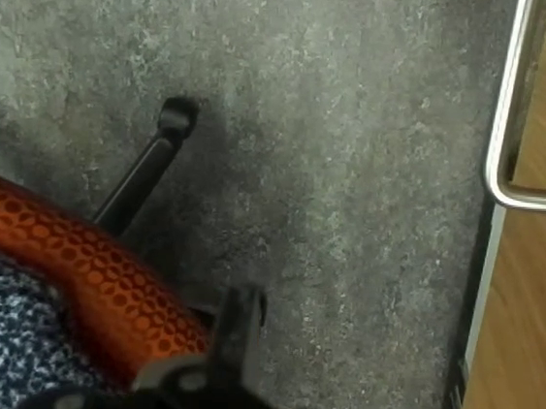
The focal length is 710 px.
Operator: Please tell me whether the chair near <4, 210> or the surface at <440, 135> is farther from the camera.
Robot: the surface at <440, 135>
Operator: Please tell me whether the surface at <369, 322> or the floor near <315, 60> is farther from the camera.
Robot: the surface at <369, 322>
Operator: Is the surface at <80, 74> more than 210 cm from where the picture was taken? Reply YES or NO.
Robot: NO
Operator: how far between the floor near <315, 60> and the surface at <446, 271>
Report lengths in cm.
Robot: 38.9 cm
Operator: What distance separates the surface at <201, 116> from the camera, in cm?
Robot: 106.4 cm
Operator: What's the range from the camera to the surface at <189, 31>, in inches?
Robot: 39.9 in
